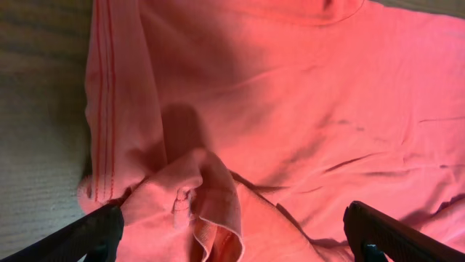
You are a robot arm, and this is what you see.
the red fabric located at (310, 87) approach depth from the fingertips: 0.136 m
left-right and up-down from the gripper axis to the red fabric: 0.069 m right; 0.015 m up
